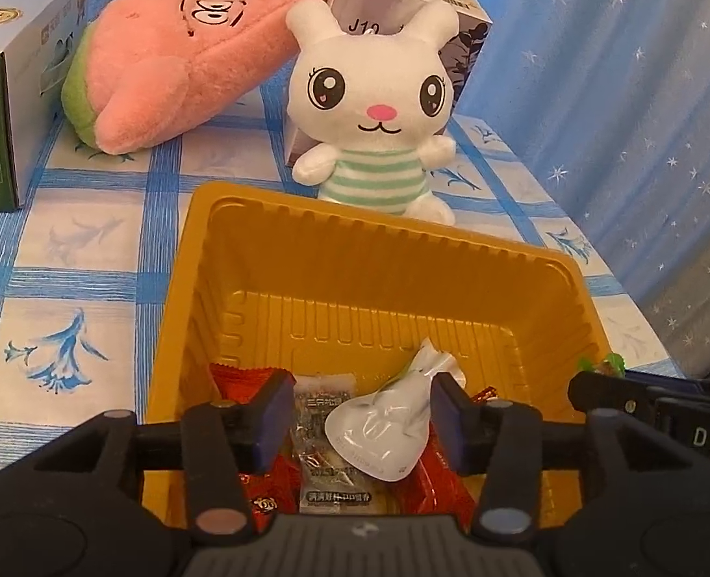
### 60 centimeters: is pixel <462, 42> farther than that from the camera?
No.

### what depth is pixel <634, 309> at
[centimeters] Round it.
44 centimeters.

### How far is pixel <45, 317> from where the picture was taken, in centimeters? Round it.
25 centimeters.

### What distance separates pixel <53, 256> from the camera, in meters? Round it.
0.28 meters.

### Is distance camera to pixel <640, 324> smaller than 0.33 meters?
No.

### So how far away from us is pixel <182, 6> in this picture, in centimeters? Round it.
33 centimeters.

